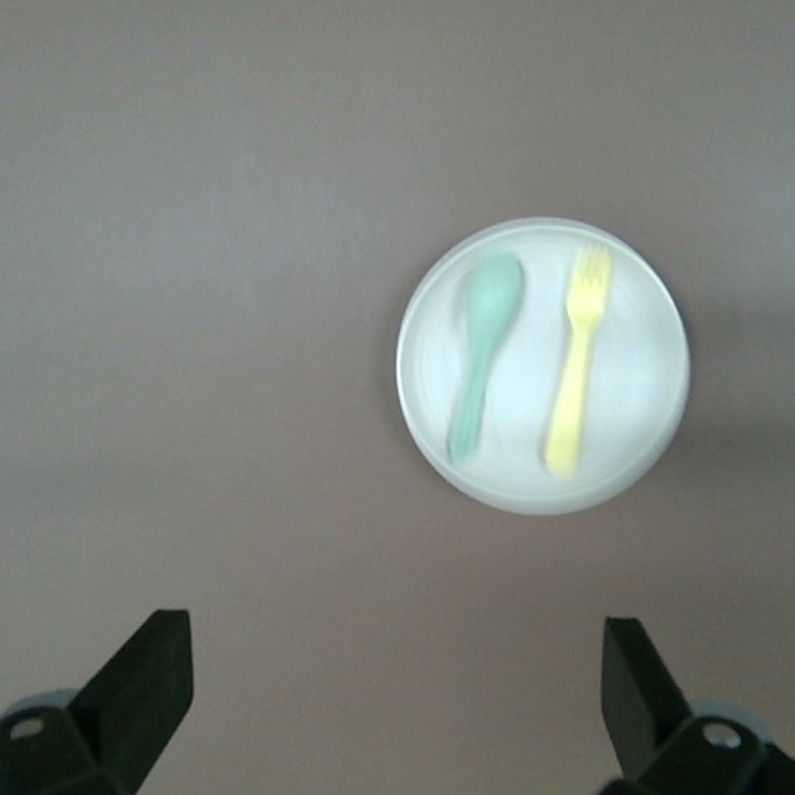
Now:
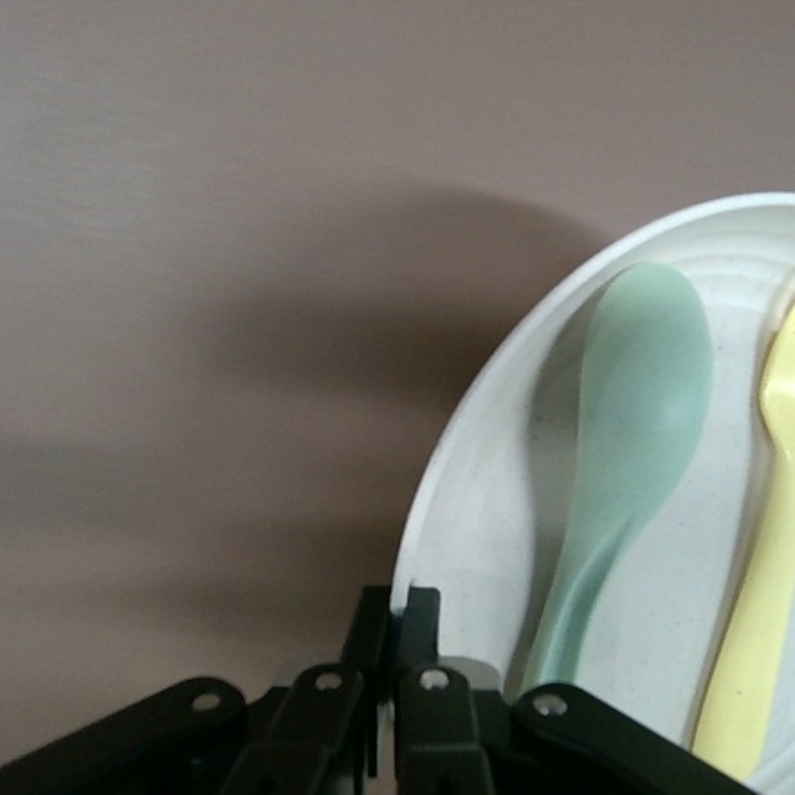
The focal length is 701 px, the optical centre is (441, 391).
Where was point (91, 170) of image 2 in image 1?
[478, 217]
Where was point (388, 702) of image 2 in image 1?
on the gripper
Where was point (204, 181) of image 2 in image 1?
[525, 208]
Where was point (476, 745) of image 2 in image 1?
on the gripper
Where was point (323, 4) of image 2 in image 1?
[561, 113]
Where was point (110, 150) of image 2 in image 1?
[484, 206]
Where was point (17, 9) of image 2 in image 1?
[439, 161]
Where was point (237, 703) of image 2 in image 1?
on the gripper
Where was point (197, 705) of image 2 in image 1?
on the gripper
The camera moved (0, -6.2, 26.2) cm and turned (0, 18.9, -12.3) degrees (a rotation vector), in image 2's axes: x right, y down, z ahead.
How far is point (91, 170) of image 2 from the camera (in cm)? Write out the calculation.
Match in image 1: (478, 217)
Lens distortion: small
Corrected for the turn = (478, 217) rotated by (0, -18.9, 12.3) degrees = (282, 199)
Parallax in x = 282 - 91 = 191 px
Pixels from centre = 282 - 441 = -159 px
Depth = (focal length × move right - pixels from centre × move ahead) / parallax = (701 × 0 - (-159) × 26.2) / 191 = (0 - (-4165.8)) / 191 = 4165.8 / 191 = 21.8 cm
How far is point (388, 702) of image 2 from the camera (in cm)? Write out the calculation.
Match in image 1: it moves with the camera, so can't triangulate
Estimated depth ≈ 14.0 cm
